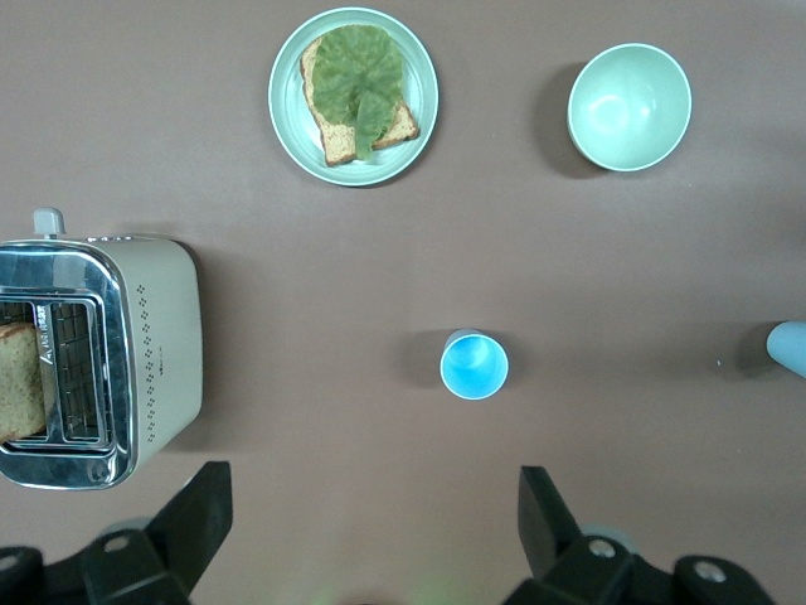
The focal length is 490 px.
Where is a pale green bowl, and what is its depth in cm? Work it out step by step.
Location: (629, 106)
Edge pixels: (629, 44), (629, 170)
Apparent span = 170 - 44 = 126 px
Real span ≈ 13.6 cm
Depth = focal length · real span / apparent span = 490 · 13.6 / 126 = 52.9 cm
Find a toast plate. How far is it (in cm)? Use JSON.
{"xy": [354, 97], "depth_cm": 56.0}
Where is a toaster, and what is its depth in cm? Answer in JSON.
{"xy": [101, 359], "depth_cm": 46.4}
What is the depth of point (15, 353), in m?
0.454
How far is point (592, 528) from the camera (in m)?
0.679
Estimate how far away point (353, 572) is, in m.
0.697
